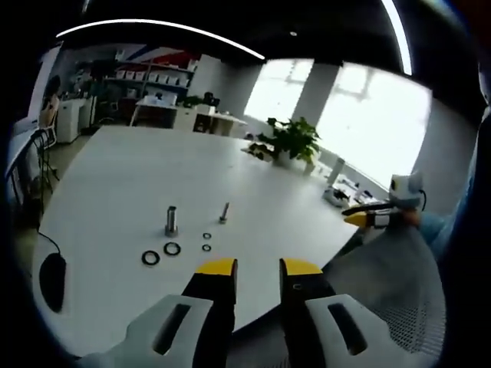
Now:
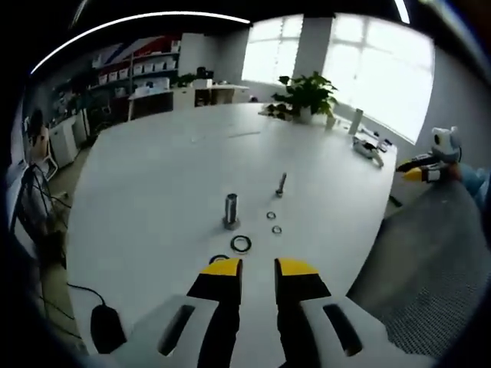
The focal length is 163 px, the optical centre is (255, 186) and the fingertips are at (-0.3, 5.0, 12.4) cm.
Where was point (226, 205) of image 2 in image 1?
[168, 215]
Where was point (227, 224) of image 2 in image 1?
[167, 231]
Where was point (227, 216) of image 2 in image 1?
[168, 224]
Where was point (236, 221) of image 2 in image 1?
[175, 230]
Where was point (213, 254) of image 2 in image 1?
[147, 249]
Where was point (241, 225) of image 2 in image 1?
[178, 236]
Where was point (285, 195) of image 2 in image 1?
[227, 222]
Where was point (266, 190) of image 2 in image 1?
[212, 214]
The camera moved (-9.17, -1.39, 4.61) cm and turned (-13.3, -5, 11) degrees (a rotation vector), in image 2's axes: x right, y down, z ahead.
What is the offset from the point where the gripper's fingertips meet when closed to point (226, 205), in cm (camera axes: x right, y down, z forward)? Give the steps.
In image 1: (168, 215)
Lens distortion: too large to triangulate
Estimated depth: about 25.3 cm
Right of the camera: about -4.6 cm
Down from the camera: about 3.1 cm
Offset = (right, down, depth) - fingertips = (-4.6, 3.1, 25.3) - (-0.3, 5.0, 12.4) = (-4.3, -1.9, 12.9) cm
Between the fingers? no
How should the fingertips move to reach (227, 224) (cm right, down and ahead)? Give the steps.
In image 1: (167, 231)
Lens distortion: too large to triangulate
Estimated depth: about 27.3 cm
Right of the camera: about -4.9 cm
Down from the camera: about 6.6 cm
Offset = (right, down, depth) - fingertips = (-4.9, 6.6, 27.3) - (-0.3, 5.0, 12.4) = (-4.6, 1.6, 14.9) cm
Between the fingers? no
